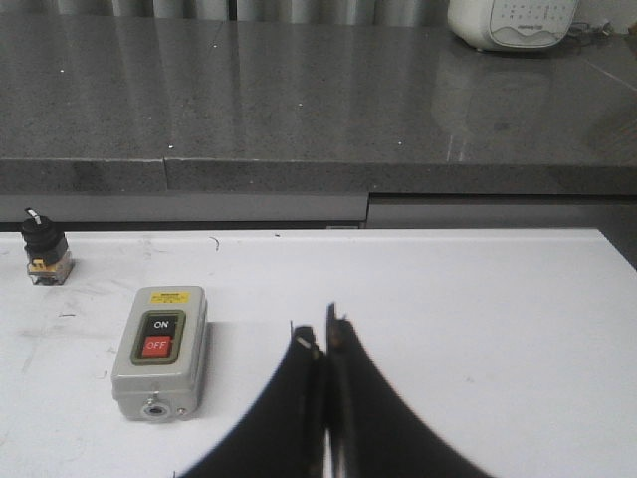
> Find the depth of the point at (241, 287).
Roughly 0.497 m.
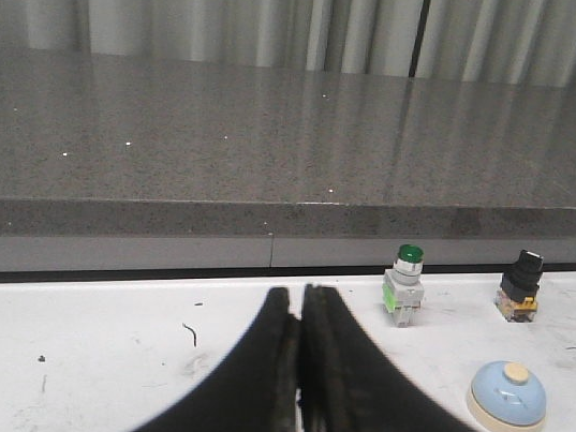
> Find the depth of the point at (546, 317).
Roughly 0.569 m.
